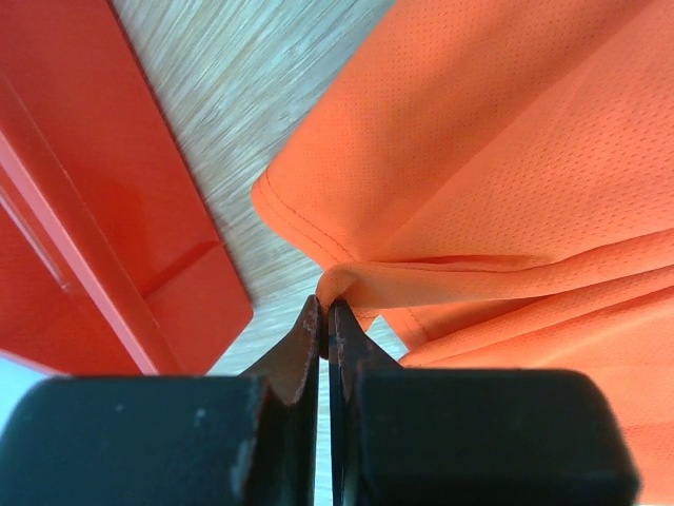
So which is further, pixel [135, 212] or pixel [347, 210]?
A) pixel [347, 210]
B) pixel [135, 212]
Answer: B) pixel [135, 212]
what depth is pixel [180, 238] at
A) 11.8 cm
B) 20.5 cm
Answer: B) 20.5 cm
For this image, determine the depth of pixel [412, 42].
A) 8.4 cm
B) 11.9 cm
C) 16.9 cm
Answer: B) 11.9 cm
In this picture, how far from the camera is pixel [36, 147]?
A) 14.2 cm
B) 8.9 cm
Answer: A) 14.2 cm
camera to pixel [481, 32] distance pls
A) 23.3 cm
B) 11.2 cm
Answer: B) 11.2 cm
